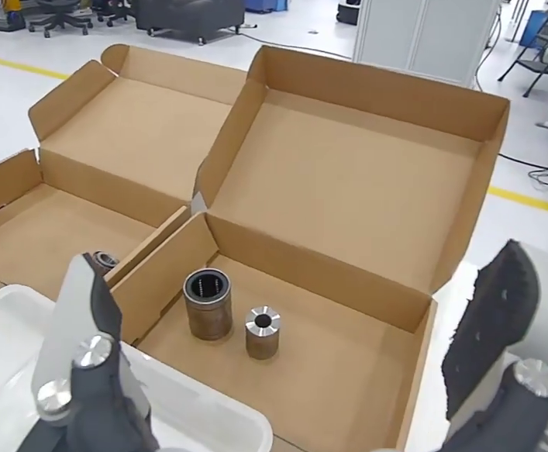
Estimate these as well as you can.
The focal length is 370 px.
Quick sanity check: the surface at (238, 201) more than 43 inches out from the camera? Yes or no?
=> no
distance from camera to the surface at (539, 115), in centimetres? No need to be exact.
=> roughly 215 centimetres
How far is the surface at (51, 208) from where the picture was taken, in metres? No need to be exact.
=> roughly 0.60 metres
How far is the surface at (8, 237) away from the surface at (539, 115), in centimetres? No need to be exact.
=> roughly 268 centimetres
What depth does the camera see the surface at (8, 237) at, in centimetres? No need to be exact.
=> roughly 55 centimetres
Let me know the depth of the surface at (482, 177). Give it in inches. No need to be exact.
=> roughly 15 inches
